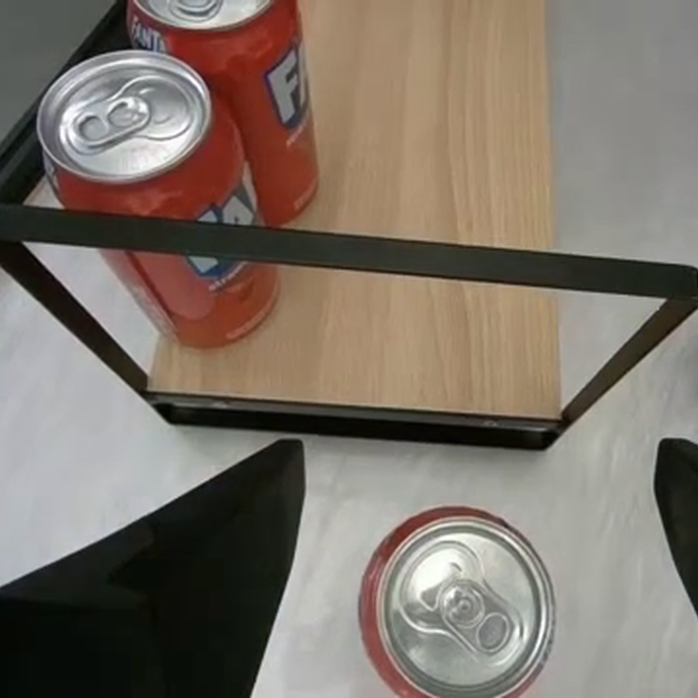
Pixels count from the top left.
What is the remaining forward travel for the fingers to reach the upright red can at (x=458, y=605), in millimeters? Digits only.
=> 56
